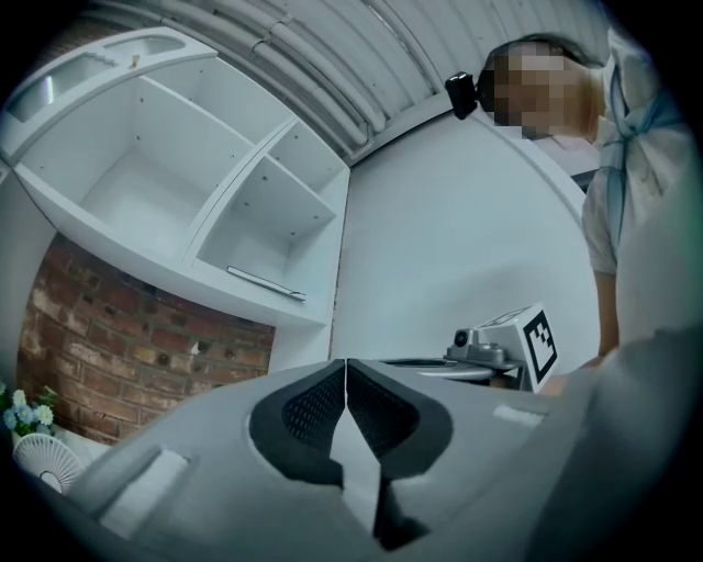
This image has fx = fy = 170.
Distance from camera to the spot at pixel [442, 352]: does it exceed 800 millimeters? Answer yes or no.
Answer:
no
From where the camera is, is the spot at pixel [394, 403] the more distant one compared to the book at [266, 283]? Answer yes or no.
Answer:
no
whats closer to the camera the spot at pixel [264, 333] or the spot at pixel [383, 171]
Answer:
the spot at pixel [264, 333]
